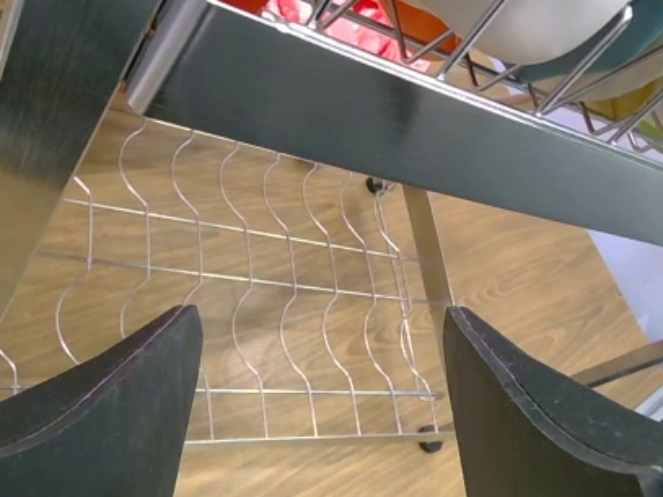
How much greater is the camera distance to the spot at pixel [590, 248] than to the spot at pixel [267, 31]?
76.9 cm
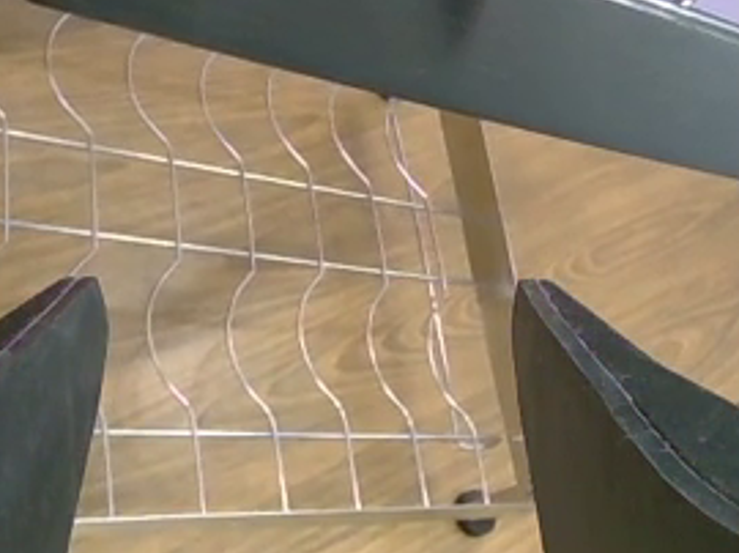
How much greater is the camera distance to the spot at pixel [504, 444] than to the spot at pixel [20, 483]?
49.2 cm
